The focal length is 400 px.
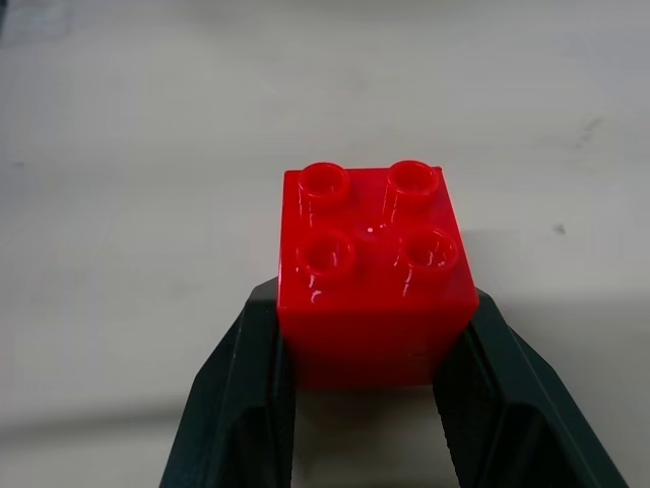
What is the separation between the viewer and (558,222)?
11.5 centimetres

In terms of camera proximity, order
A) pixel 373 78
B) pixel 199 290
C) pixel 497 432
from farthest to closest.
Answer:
pixel 373 78
pixel 199 290
pixel 497 432

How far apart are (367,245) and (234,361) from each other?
2.9 cm

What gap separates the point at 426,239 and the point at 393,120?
0.276 ft

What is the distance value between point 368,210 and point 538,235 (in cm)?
6.4

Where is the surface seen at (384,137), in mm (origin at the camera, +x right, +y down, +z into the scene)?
(21, -35, 135)

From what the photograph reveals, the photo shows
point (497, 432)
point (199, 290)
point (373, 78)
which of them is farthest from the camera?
point (373, 78)

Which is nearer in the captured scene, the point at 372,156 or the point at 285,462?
the point at 285,462

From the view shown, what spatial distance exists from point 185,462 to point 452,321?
1.75 inches

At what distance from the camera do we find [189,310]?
0.341ft

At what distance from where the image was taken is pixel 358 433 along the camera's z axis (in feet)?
0.265

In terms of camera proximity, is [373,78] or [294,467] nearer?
[294,467]

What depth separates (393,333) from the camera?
6.8 cm

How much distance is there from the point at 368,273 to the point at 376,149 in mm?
76

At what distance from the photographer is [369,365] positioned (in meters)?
0.075

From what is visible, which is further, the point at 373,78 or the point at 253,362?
the point at 373,78

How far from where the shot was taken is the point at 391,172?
0.074 m

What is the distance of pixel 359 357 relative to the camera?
0.073 metres

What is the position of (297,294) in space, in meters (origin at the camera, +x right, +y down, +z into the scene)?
(-0.004, 0.008, 0.064)

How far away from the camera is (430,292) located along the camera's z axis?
0.209ft

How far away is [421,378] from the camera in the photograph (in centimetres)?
7.8

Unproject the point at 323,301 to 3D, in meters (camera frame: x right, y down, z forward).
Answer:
(0.000, 0.009, 0.063)

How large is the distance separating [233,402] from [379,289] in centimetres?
2.7
